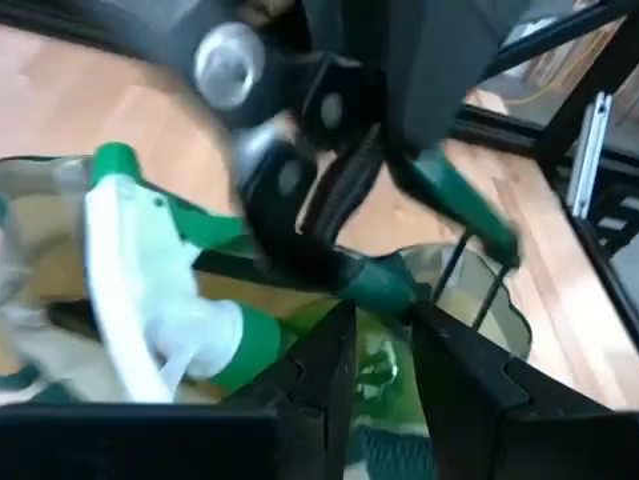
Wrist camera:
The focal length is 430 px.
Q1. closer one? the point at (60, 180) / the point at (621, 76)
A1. The point at (60, 180)

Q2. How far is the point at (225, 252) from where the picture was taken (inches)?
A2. 6.6 inches

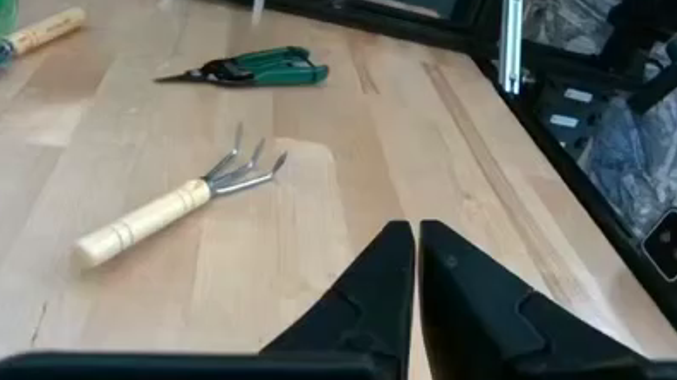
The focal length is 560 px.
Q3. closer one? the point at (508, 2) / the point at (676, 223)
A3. The point at (676, 223)

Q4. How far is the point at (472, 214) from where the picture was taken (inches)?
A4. 17.2 inches

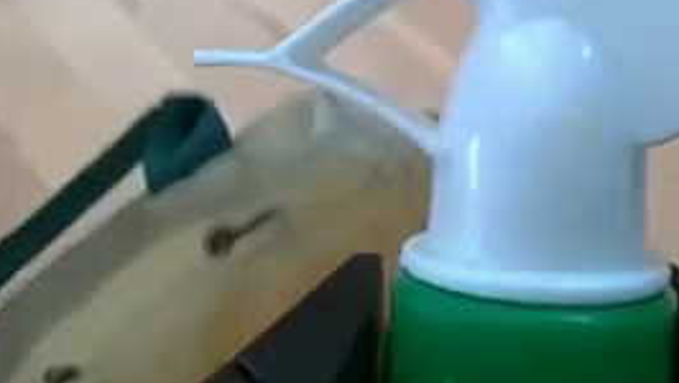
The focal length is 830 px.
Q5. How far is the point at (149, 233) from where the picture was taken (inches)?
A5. 9.4 inches

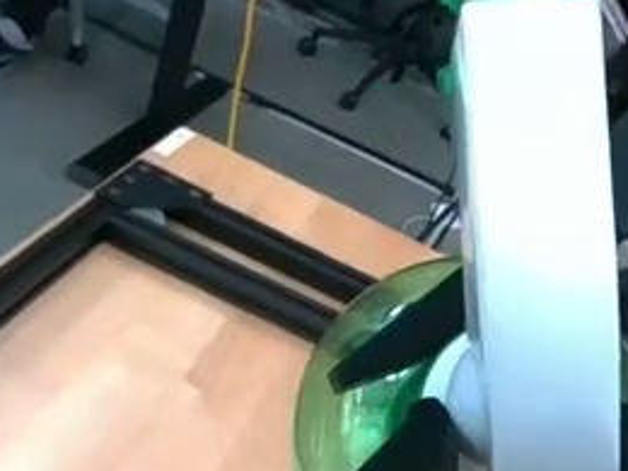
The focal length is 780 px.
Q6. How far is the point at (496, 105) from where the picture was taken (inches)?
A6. 3.2 inches

